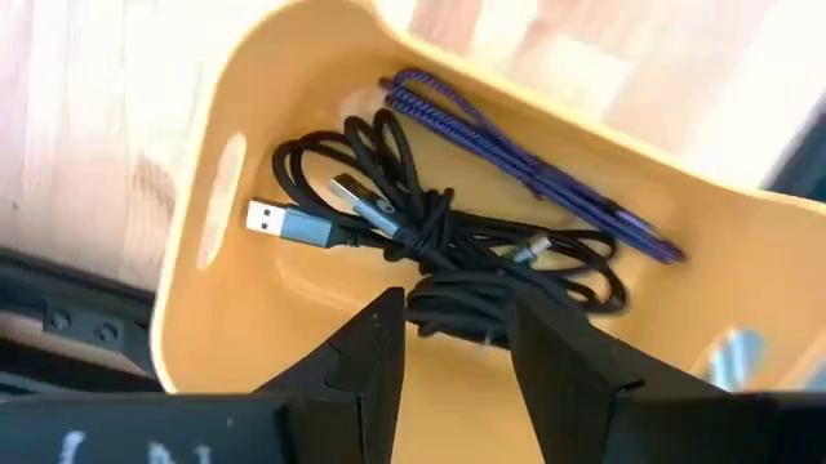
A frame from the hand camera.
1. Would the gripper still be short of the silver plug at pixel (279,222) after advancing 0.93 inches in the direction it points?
yep
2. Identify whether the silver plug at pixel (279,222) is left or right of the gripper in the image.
Looks like left.
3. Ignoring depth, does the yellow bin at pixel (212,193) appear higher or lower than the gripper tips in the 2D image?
In the 2D image, the yellow bin at pixel (212,193) appears higher than the gripper tips.
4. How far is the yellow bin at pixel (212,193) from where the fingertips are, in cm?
My estimate: 8.0 centimetres.
